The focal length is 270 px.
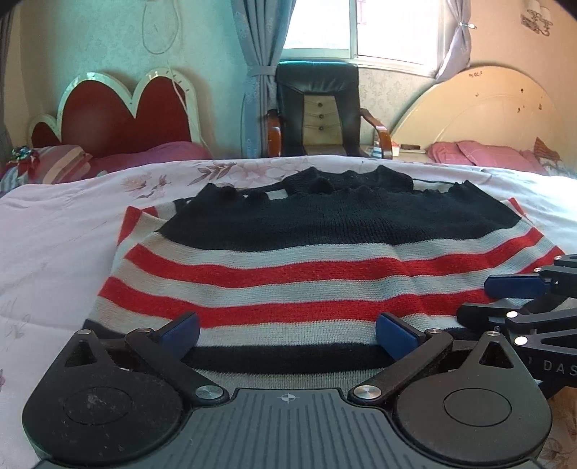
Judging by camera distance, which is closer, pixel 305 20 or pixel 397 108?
pixel 305 20

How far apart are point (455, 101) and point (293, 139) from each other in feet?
3.542

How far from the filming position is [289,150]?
1345mm

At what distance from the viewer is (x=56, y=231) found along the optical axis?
11.01 inches

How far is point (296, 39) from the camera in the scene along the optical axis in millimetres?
1181

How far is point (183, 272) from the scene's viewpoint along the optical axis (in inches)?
7.71

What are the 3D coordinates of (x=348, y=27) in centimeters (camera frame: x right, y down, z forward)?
(33.9, -126.4, 111.6)

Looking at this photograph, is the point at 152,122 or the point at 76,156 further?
the point at 152,122

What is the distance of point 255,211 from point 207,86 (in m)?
1.420

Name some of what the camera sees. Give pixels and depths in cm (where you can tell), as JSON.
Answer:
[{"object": "red headboard", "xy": [115, 115], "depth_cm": 123.9}, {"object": "black chair", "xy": [319, 108], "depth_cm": 128.1}, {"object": "bed cover", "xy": [54, 235]}, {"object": "cream headboard", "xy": [483, 115], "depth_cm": 128.3}, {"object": "small knitted sweater", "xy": [307, 260]}]

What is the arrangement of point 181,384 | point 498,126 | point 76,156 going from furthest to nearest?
point 498,126, point 76,156, point 181,384

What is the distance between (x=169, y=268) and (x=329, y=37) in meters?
1.591

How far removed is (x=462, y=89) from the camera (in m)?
1.202

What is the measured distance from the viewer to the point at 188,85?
121.5 centimetres

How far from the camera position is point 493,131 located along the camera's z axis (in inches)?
52.67

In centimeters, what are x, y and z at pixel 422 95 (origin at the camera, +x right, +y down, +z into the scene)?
(80.6, -93.2, 128.9)

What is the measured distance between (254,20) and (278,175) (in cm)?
120.9

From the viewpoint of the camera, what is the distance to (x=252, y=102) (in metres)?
1.247
